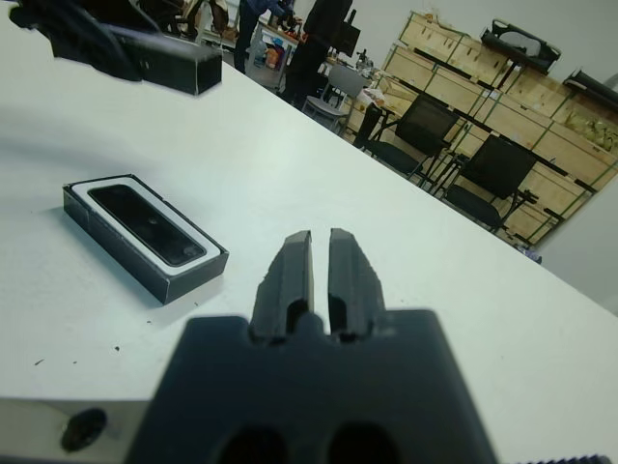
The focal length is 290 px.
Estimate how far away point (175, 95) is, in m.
0.447
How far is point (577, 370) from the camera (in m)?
0.319
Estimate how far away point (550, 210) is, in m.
2.536
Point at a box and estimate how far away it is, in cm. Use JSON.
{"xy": [126, 264], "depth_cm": 17.8}
